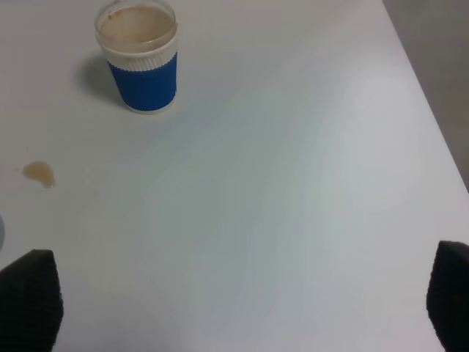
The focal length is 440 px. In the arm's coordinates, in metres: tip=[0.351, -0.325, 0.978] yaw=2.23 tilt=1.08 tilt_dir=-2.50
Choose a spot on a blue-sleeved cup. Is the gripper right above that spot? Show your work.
Blue-sleeved cup: pixel (142, 60)
Spot straight below the gripper: below the picture
Error right in the picture ≈ -0.081 m
Error up in the picture ≈ 0.284 m
Picture right, in the arm's axes = (cos(yaw), sin(yaw)) = (cos(2.23), sin(2.23)) = (-0.612, 0.790)
Picture up, in the arm's axes = (-sin(yaw), cos(yaw)) = (-0.790, -0.612)
Move = error right · picture right + error up · picture up = -0.081 · (-0.612, 0.790) + 0.284 · (-0.790, -0.612) = (-0.175, -0.238) m
Target = tip + move = (0.351, -0.325) + (-0.175, -0.238) = (0.176, -0.563) m
Distance to move = √((-0.175)² + (-0.238)²) = 0.295 m
Lined up (within 0.02 m)? 0.295 ≥ 0.02, so no
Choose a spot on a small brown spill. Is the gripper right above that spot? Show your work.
Small brown spill: pixel (39, 171)
Spot straight below the gripper: below the picture
Error right in the picture ≈ -0.177 m
Error up in the picture ≈ 0.216 m
Picture right, in the arm's axes = (cos(yaw), sin(yaw)) = (cos(2.23), sin(2.23)) = (-0.612, 0.790)
Picture up, in the arm's axes = (-sin(yaw), cos(yaw)) = (-0.790, -0.612)
Move = error right · picture right + error up · picture up = -0.177 · (-0.612, 0.790) + 0.216 · (-0.790, -0.612) = (-0.062, -0.272) m
Target = tip + move = (0.351, -0.325) + (-0.062, -0.272) = (0.289, -0.597) m
Distance to move = √((-0.062)² + (-0.272)²) = 0.279 m
Lined up (within 0.02 m)? 0.279 ≥ 0.02, so no
